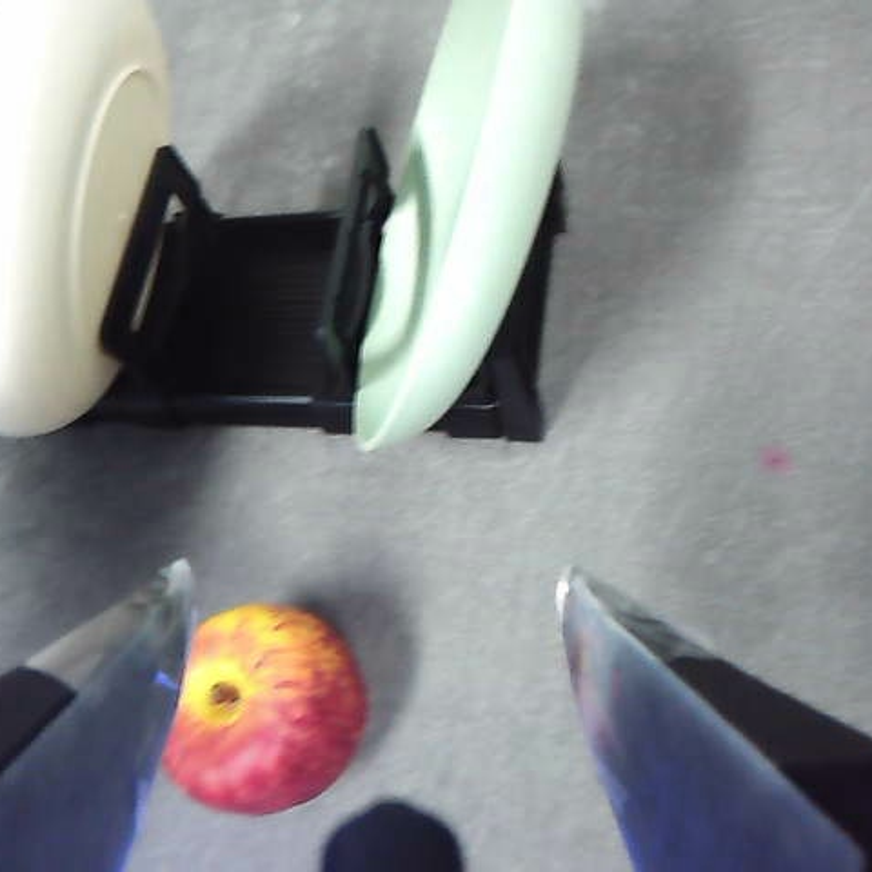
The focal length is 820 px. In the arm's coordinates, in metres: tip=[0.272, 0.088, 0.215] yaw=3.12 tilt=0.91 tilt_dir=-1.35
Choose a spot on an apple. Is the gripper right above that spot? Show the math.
Apple: pixel (267, 703)
Where the gripper would land: (541, 779)
Gap right in the image ~ -0.080 m
Gap up in the image ~ 0.017 m
Image right, in the arm's axes = (cos(yaw), sin(yaw)) = (cos(3.12), sin(3.12)) = (-1.000, 0.022)
Image up, in the arm's axes = (-sin(yaw), cos(yaw)) = (-0.022, -1.000)
Move = gap right * image right + gap up * image up = -0.080 * (-1.000, 0.022) + 0.017 * (-0.022, -1.000) = (0.080, -0.019) m
New position = tip + move = (0.272, 0.088) + (0.080, -0.019) = (0.352, 0.069) m
Length of the move = sqrt(0.080**2 + (-0.019)**2) = 0.082 m
Lined up (within 0.02 m)? 0.082 >= 0.02, so no
